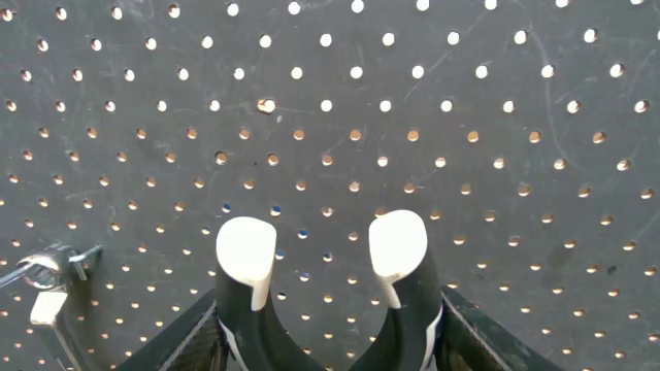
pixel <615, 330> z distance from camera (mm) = 171
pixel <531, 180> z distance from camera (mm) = 152
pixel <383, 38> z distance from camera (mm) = 137
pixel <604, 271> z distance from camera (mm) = 162
